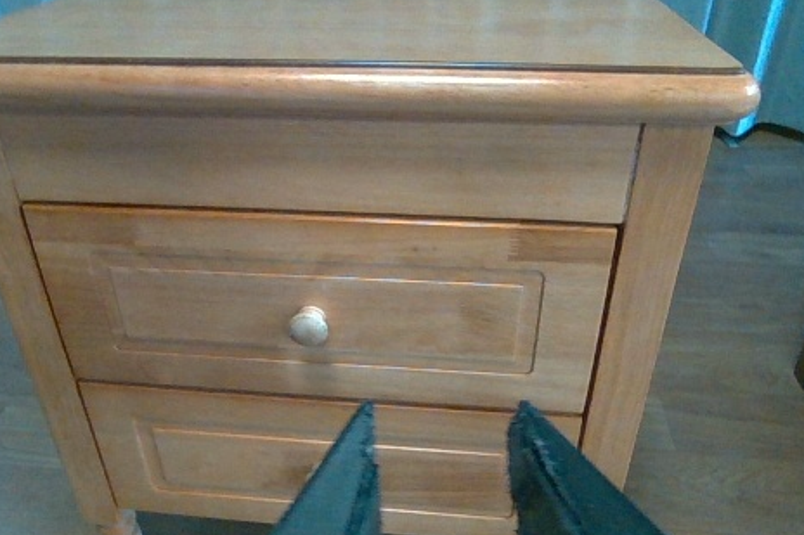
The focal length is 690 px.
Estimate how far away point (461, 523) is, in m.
0.546
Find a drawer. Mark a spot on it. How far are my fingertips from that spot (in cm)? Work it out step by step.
Where the fingertips would meet: at (428, 418), depth ~ 10.0 cm
Drawer: at (447, 314), depth ~ 43.9 cm
Forward = object depth - fingertip depth = 43.9 - 10.0 = 33.9 cm
Right of the fingertips ~ 3.9 cm
Down from the fingertips ~ 1.0 cm
Total distance = sqrt(forward**2 + right**2 + down**2) = sqrt(33.9**2 + 3.9**2 + 1.0**2) = 34.1 cm
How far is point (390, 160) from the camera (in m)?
0.390
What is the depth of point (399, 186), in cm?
39.8
